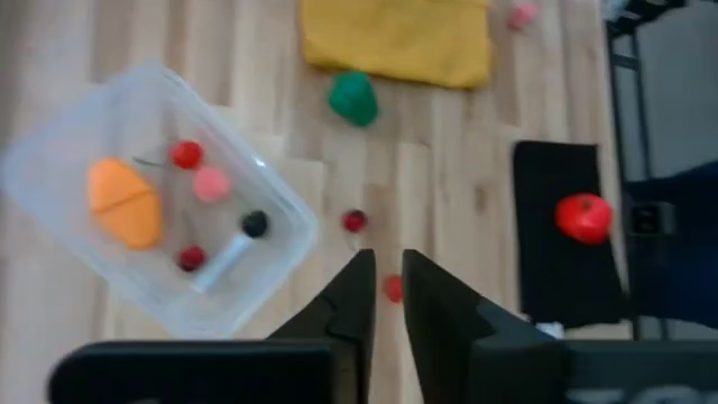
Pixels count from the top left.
The spot at column 237, row 110 vs the spot at column 85, row 147: is the first one nearer the camera?
no
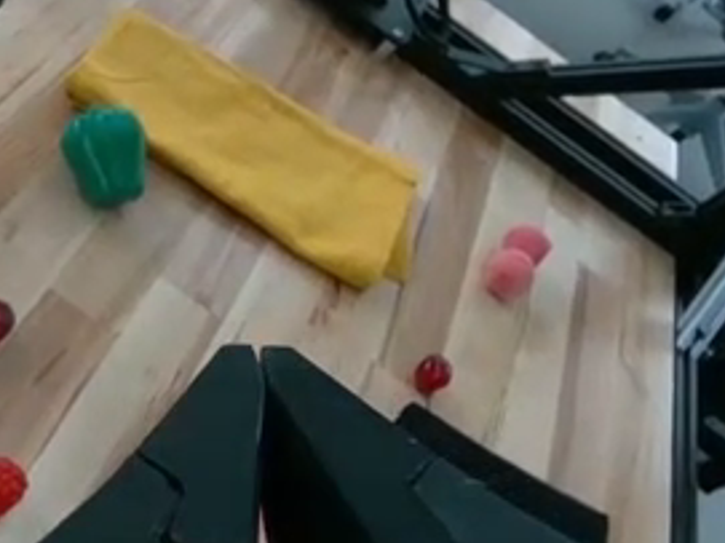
The spot at column 319, row 440 vs the spot at column 373, row 172: is the first one nearer the camera?
yes
